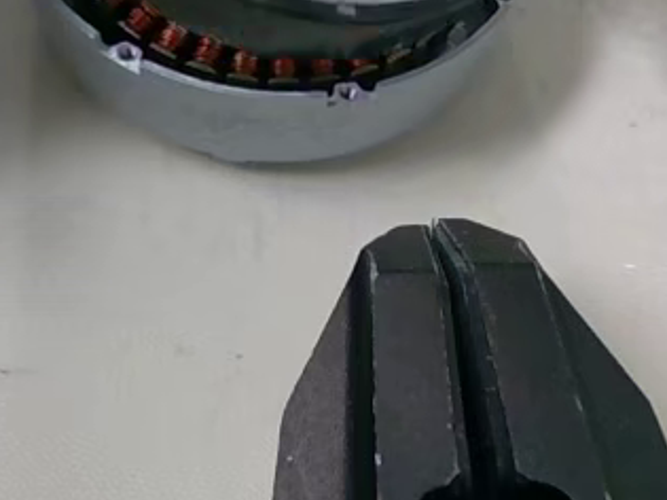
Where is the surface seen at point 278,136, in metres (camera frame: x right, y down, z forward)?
(-0.009, -0.019, 0.138)

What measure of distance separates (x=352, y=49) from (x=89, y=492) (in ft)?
0.26

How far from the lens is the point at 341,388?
0.07m

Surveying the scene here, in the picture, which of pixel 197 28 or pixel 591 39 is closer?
pixel 197 28

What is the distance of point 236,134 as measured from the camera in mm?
138

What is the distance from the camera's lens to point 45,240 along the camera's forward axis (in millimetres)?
143

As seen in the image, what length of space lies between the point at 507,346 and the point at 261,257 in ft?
0.27

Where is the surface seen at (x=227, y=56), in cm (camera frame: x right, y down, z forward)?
(-1.6, -3.0, 12.5)

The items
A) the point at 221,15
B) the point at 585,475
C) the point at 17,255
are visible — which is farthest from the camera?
the point at 17,255

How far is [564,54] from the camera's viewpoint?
6.73 inches

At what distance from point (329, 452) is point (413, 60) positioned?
8.0 cm

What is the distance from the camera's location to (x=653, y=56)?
17.4cm

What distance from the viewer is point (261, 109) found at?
0.13 m

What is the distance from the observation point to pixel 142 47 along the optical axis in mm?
126

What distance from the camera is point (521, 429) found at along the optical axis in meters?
0.07

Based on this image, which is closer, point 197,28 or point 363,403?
point 363,403

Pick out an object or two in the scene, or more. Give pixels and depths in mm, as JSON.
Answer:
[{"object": "housing", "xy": [263, 56], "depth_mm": 124}]

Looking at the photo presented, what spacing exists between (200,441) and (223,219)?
3.8cm
